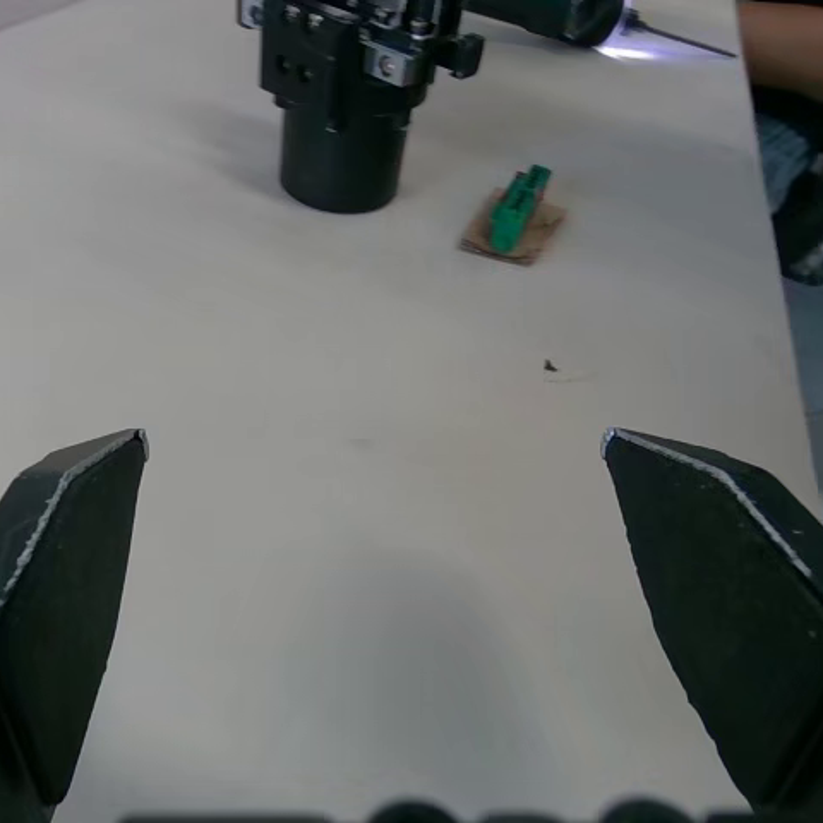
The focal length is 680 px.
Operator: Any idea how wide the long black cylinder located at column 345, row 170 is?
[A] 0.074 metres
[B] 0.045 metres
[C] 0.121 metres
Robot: B
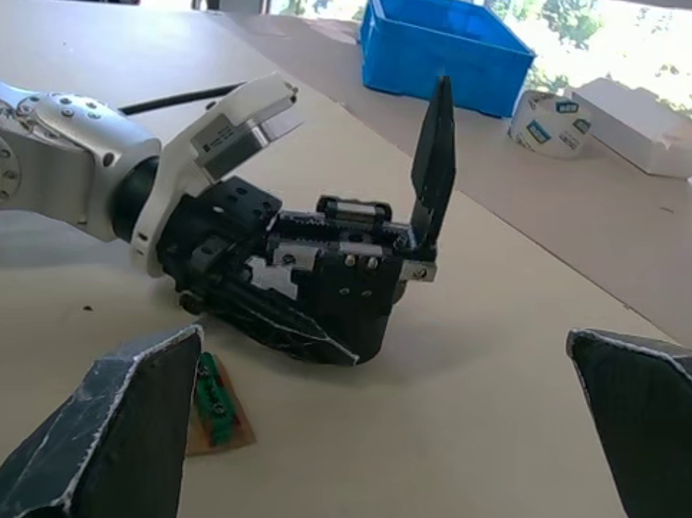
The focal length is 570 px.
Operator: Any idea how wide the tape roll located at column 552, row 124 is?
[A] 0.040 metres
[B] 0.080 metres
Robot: B
